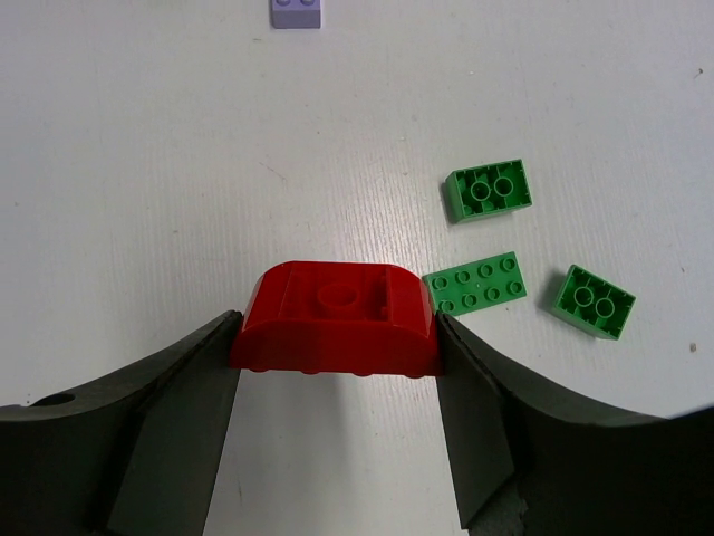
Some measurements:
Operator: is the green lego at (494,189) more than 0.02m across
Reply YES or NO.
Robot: YES.
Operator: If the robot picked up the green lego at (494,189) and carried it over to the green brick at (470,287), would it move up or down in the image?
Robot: Down.
